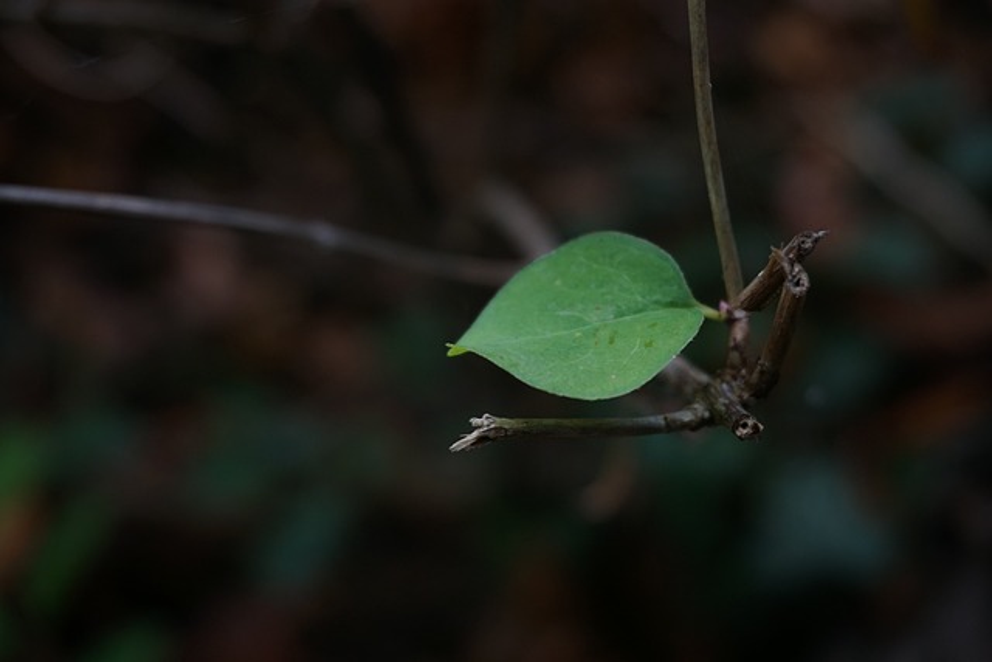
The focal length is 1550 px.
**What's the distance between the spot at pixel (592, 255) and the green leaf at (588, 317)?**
0.7 inches.

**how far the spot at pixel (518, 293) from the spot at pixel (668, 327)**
1.2 inches.

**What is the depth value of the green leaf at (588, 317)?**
11.3 inches.

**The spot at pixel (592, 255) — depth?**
11.8 inches.

